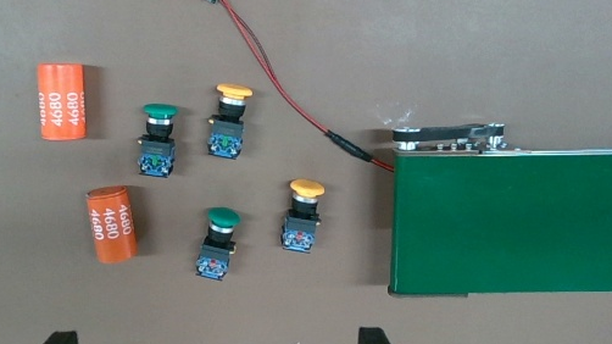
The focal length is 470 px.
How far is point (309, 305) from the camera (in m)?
0.581
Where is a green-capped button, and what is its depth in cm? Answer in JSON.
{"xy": [221, 216], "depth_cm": 53.6}
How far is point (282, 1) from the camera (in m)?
0.512
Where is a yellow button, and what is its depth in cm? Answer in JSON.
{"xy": [305, 187], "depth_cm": 52.3}
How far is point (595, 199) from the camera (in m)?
0.472
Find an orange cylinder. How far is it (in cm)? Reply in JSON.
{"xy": [61, 79], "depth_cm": 49.5}
